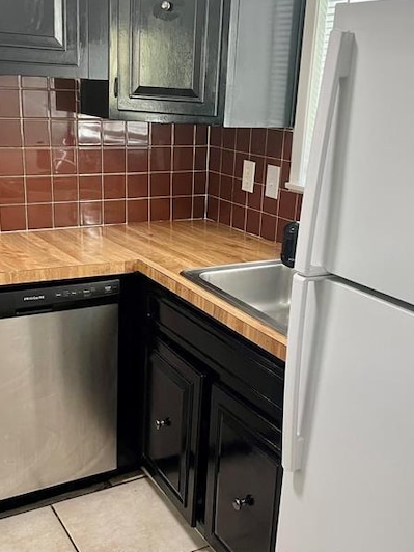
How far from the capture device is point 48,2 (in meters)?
2.17

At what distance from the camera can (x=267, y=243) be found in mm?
2641

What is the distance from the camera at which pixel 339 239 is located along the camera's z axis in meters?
1.20

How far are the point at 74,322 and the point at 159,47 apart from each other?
1.01m

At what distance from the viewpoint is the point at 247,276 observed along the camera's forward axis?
2321 millimetres

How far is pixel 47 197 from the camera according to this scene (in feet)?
8.73

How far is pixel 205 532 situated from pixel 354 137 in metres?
1.51

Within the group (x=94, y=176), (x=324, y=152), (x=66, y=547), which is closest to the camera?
(x=324, y=152)

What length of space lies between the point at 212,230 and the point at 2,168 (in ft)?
2.95

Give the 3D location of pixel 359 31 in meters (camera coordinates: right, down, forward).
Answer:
(0.26, -0.42, 1.13)

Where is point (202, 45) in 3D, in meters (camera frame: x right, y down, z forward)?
(-0.02, -0.81, 2.32)

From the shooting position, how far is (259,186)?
2.69 metres

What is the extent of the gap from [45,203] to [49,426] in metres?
0.92

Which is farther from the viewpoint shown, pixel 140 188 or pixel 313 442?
pixel 140 188

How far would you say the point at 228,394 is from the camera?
1935 millimetres

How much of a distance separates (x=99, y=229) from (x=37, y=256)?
0.50m

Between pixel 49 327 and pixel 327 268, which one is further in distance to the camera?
pixel 49 327

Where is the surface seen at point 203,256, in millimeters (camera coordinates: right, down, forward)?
(-12, -69, 2374)

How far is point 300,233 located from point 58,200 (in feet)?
5.39

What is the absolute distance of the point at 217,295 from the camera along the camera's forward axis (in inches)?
76.9

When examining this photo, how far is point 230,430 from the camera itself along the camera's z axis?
1940 mm

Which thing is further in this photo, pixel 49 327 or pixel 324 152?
pixel 49 327

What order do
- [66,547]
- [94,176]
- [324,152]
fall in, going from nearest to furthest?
1. [324,152]
2. [66,547]
3. [94,176]
